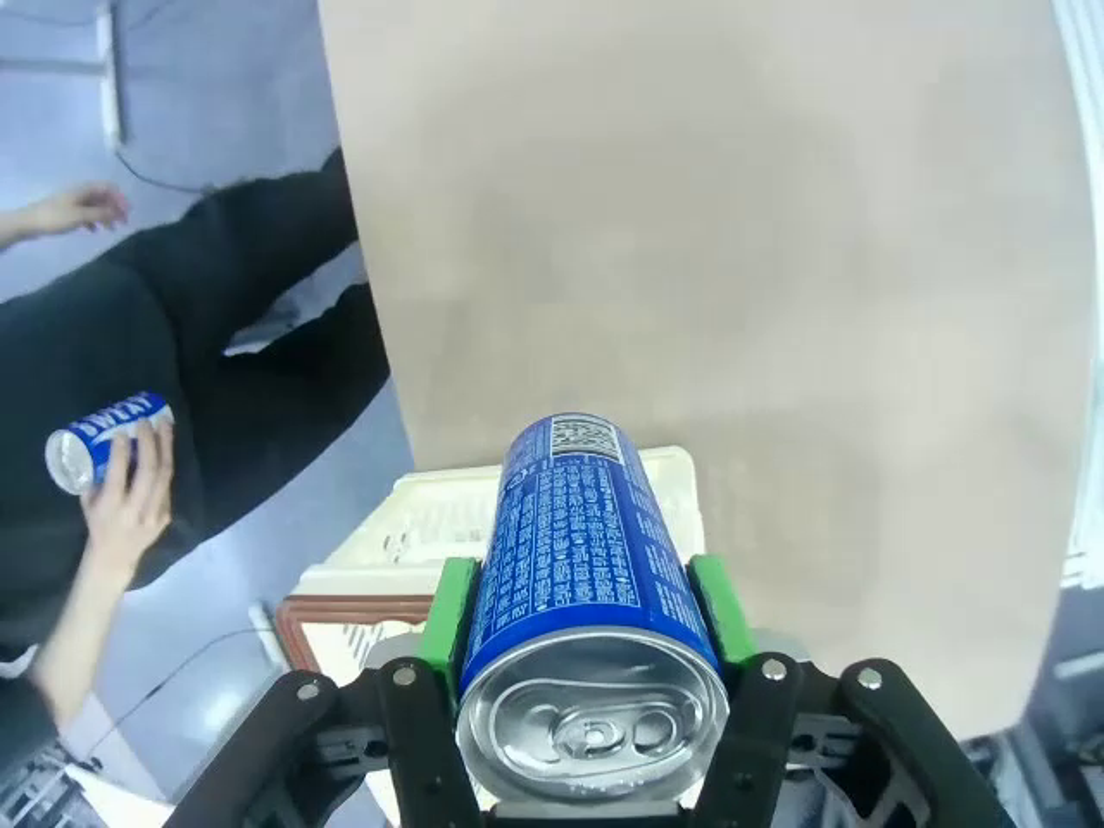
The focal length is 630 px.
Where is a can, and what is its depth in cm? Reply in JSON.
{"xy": [595, 699], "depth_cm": 10.1}
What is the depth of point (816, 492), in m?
0.47
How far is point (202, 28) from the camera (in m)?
1.23
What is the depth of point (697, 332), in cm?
44.9
